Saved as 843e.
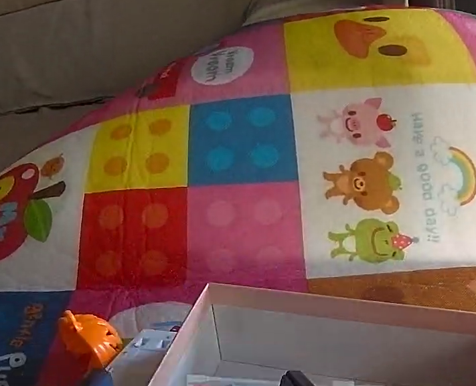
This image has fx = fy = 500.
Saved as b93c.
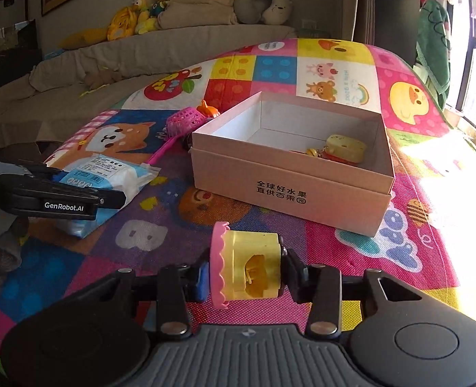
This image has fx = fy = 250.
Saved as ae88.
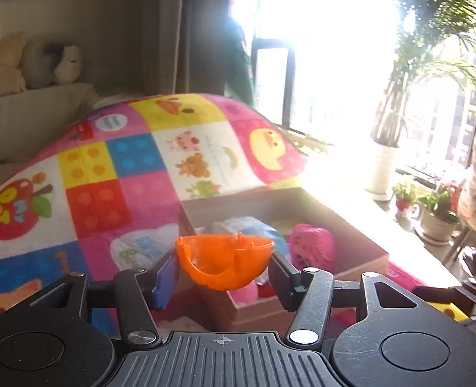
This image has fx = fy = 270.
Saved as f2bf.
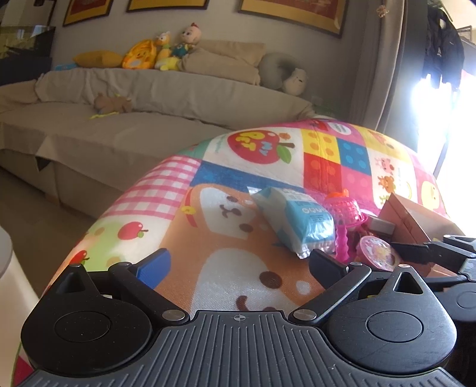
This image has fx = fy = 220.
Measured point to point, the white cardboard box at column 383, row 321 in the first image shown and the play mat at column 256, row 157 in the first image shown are 22.9cm apart.
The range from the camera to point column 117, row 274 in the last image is 8.3cm.
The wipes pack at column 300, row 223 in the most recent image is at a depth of 22.3cm.
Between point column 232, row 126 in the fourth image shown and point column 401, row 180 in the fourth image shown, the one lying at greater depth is point column 232, row 126 in the fourth image shown.
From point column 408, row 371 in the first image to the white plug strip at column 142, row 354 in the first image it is 16.7cm.
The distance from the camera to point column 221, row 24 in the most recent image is 114.6cm.
